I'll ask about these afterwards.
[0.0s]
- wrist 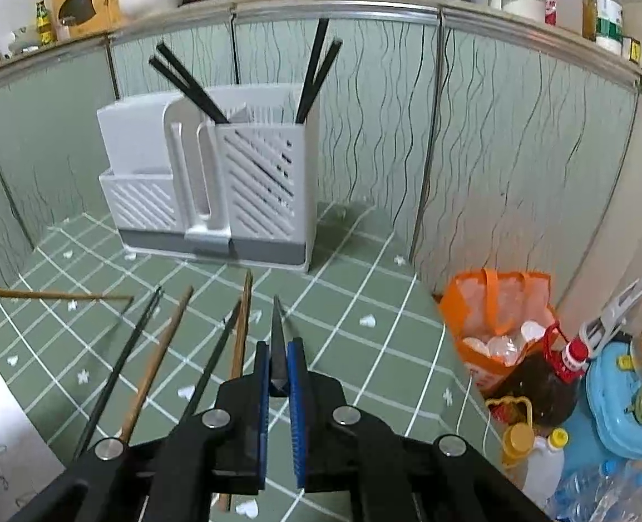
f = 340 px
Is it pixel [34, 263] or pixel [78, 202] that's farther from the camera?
Pixel [78, 202].
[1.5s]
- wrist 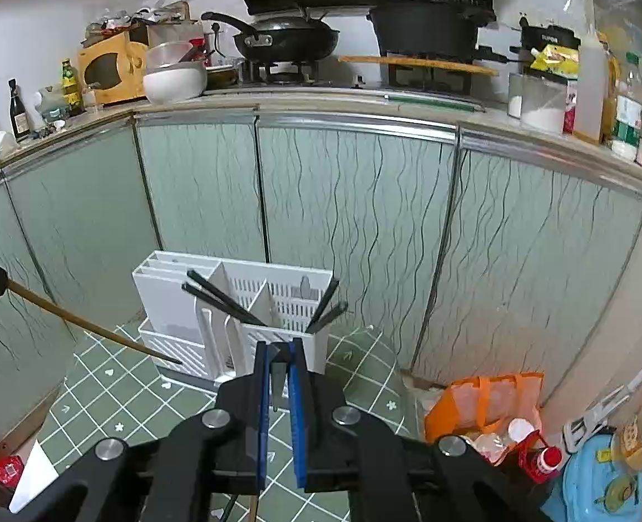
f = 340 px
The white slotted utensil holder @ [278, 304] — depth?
16.8 inches.
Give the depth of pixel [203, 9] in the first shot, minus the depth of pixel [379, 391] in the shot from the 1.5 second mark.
5.8 inches.
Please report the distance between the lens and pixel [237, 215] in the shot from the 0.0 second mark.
13.2 inches.
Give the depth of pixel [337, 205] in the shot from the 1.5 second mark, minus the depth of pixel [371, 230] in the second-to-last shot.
13.1 inches.
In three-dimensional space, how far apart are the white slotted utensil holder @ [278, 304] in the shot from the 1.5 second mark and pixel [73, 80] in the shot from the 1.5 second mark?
55.1 inches.
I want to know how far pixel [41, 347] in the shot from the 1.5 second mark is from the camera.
28.5 inches.
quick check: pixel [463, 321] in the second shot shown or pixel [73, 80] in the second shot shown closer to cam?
Pixel [463, 321] in the second shot shown.
